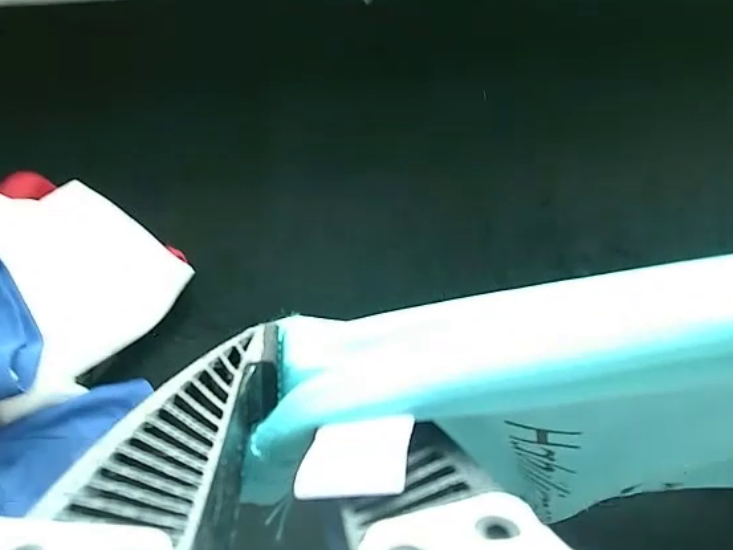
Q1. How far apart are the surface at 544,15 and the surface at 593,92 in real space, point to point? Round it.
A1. 3 in

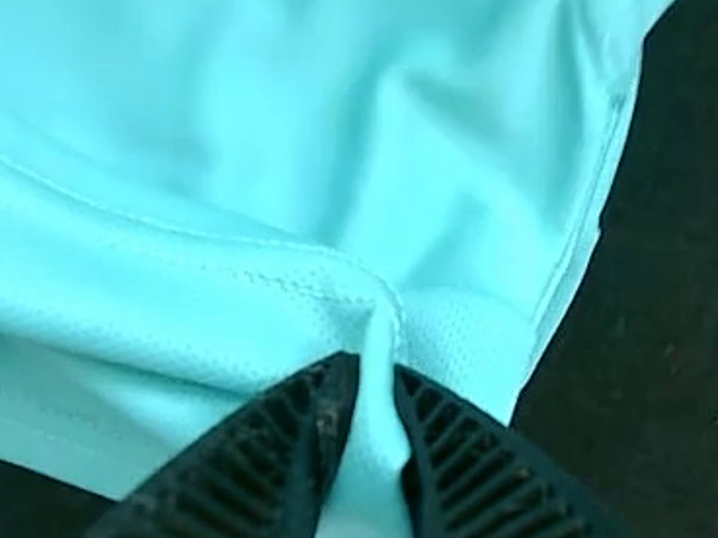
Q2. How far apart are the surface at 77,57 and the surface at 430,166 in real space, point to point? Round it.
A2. 3 in

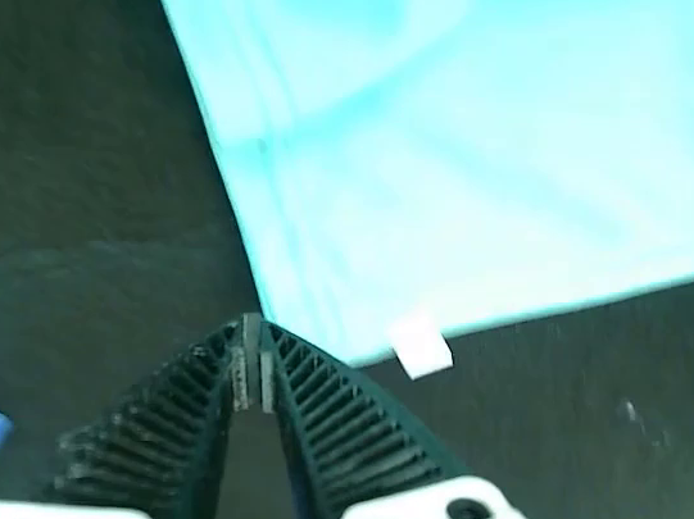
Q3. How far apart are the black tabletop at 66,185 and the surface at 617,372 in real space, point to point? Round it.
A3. 8 in

